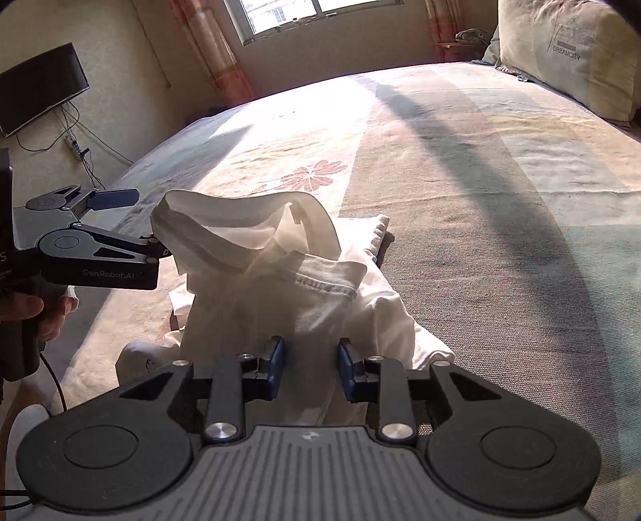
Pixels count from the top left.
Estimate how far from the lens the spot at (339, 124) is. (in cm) ~58.8 cm
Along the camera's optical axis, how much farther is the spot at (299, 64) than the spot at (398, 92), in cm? ~135.3 cm
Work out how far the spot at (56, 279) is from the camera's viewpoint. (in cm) ~13.2 cm
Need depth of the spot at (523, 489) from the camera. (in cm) ~3.2 cm
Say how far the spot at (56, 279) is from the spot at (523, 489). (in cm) ~21.8 cm
